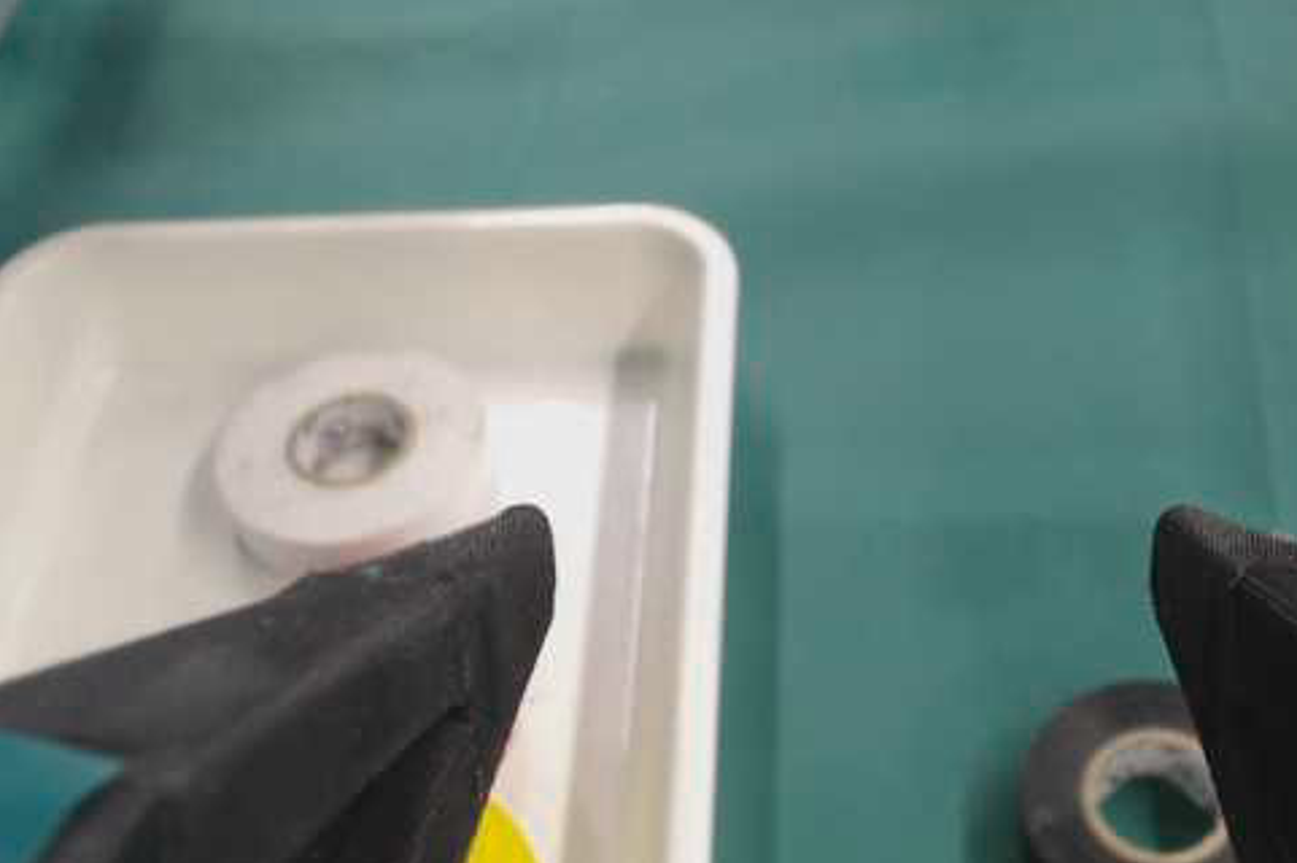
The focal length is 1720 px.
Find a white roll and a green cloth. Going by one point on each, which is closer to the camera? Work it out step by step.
White roll: at (351, 462), depth ≈ 50.7 cm
Green cloth: at (1268, 187), depth ≈ 58.5 cm
Depths: 50.7 < 58.5
Closer: white roll
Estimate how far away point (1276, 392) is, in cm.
52.5
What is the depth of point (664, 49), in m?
0.65
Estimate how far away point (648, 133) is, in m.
0.62
